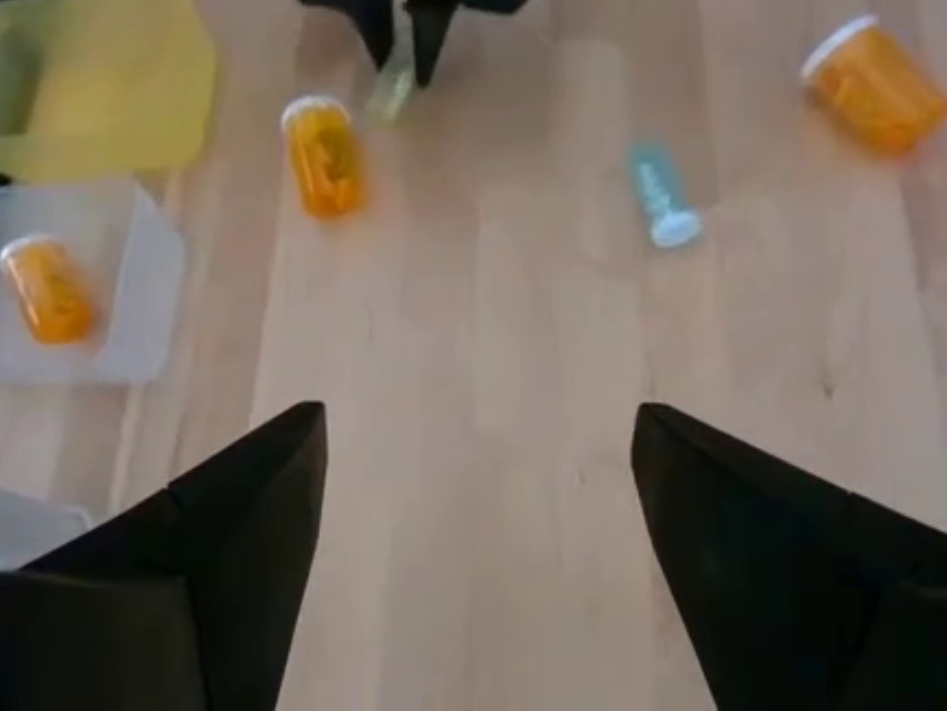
Suppose the orange pill bottle at pixel column 867, row 77 gets carried past the small teal cylindrical bottle at pixel column 676, row 226 to its far side. Would it go left or right across the image? -> left
Would moving the small teal cylindrical bottle at pixel column 676, row 226 leftward in the camera view bring it horizontally closer to the orange pill bottle at pixel column 867, row 77? -> no
